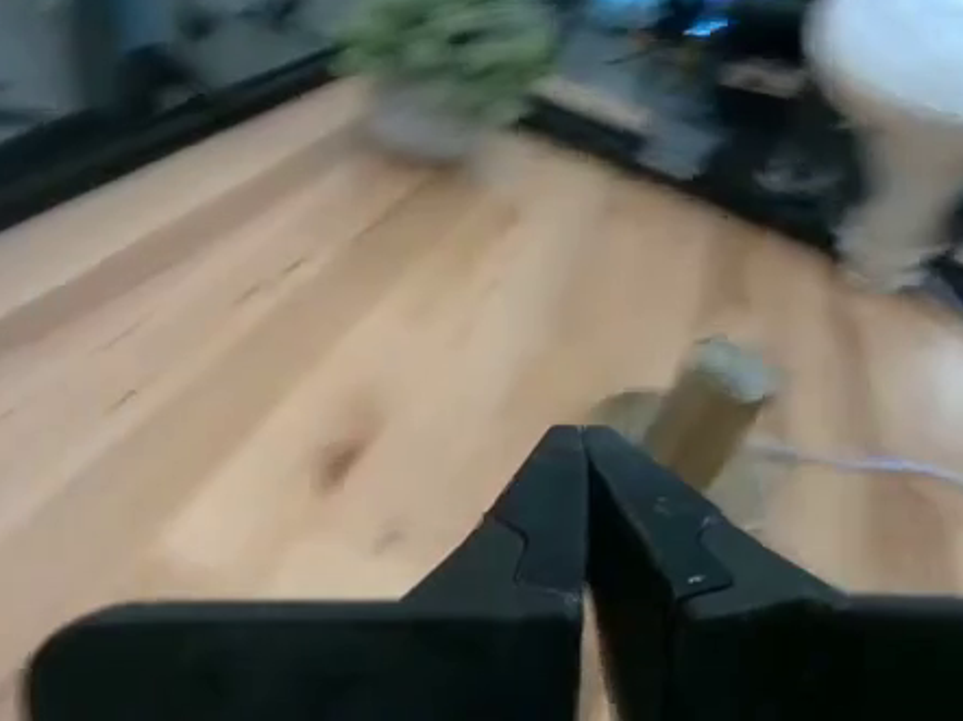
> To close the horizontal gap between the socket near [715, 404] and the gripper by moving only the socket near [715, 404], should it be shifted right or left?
left
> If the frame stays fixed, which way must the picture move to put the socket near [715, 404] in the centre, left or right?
left
